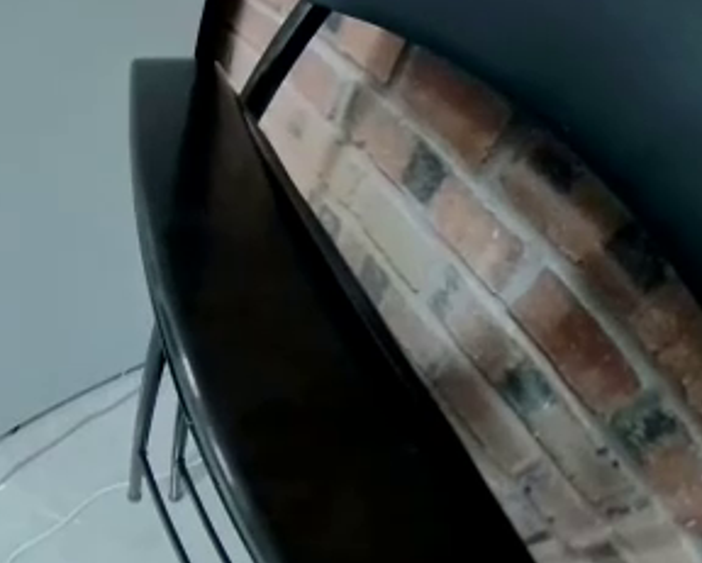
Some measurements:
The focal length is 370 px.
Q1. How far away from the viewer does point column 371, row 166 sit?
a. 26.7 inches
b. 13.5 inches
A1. b

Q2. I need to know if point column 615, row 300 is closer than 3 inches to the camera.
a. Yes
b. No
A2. b

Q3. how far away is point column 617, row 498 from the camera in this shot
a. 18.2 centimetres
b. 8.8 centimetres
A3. a

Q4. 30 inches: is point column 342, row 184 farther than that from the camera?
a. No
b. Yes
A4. a

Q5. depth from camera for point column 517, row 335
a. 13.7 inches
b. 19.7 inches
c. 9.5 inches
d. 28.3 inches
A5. c

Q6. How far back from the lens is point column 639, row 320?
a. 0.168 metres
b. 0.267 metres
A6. a

